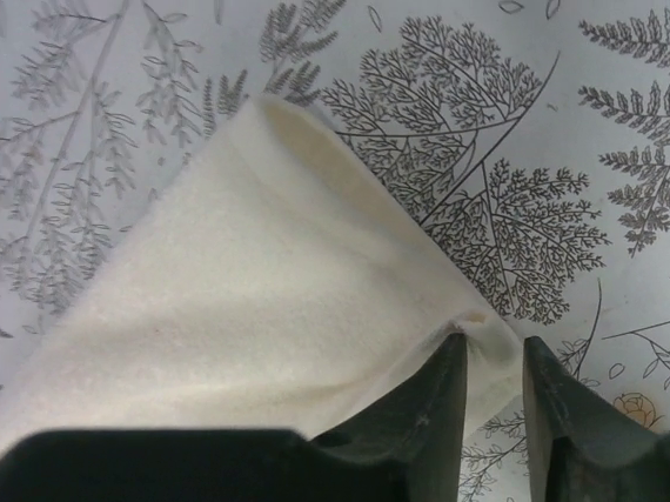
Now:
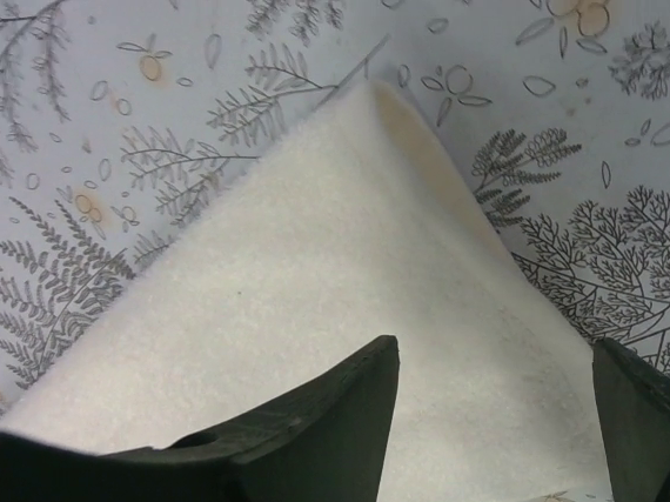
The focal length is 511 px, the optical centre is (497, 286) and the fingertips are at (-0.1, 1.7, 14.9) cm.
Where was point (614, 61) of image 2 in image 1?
out of view
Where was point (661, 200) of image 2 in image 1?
[430, 26]
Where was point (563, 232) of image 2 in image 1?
[359, 91]
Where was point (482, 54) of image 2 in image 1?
out of view
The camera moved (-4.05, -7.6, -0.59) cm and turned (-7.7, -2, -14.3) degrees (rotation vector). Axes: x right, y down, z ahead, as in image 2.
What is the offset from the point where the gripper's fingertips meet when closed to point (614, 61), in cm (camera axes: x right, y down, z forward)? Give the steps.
In image 1: out of view, so can't triangulate
Estimated depth ≈ 13.7 cm
Right of the camera = (x − centre x) × depth / focal length = (614 − 497) × 13.7 / 511 = 3.1 cm
Down from the camera = (y − centre y) × depth / focal length = (61 − 286) × 13.7 / 511 = -6.0 cm
Offset = (right, down, depth) − fingertips = (3.1, -6.0, 13.7) − (-0.1, 1.7, 14.9) = (3.2, -7.7, -1.2) cm
If I closed now, would that point be between the fingertips? no
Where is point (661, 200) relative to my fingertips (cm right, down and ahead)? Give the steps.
In image 1: (430, 26)
Lens distortion: small
With the camera's turn undone = (430, 26) rotated by (7.7, 2, 14.3) degrees = (524, -73)
Parallax in y = -73 − 200 = -273 px
Pixels from centre = -73 − 286 = -359 px
Depth = (focal length × move down − pixels from centre × move ahead) / parallax = (511 × (-7.6) − (-359) × (-0.59)) / (-273) = (-3883.6 − 211.81) / (-273) = -4095.41 / (-273) = 15.0 cm
Right of the camera = (x − centre x) × depth / focal length = (661 − 497) × 15.0 / 511 = 4.8 cm
Down from the camera = (y − centre y) × depth / focal length = (200 − 286) × 15.0 / 511 = -2.5 cm
Offset = (right, down, depth) − fingertips = (4.8, -2.5, 15.0) − (-0.1, 1.7, 14.9) = (4.9, -4.2, 0.1) cm
If I closed now, would that point be between the fingertips? no
